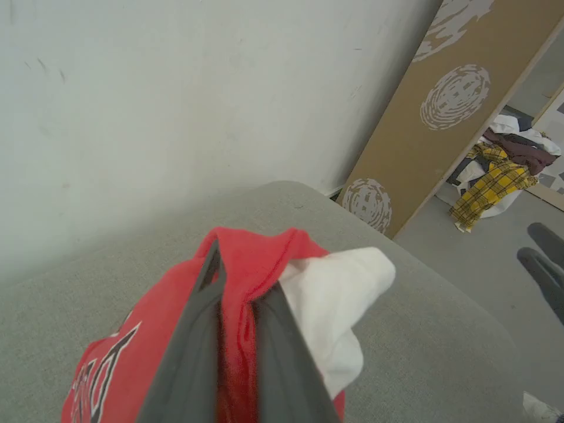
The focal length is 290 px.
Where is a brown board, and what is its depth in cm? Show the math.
Pixel: (437, 118)
Opposite edges: (407, 69), (487, 122)
Size in pixels = sqrt((487 - 407)^2 + (122 - 69)^2) = 96 px
True size: about 22.1 cm
Depth = focal length * true size / size in pixels = 290 * 22.1 / 96 = 66.8 cm
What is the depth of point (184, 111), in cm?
44.1
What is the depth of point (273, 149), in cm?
63.4
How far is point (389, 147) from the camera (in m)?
0.906
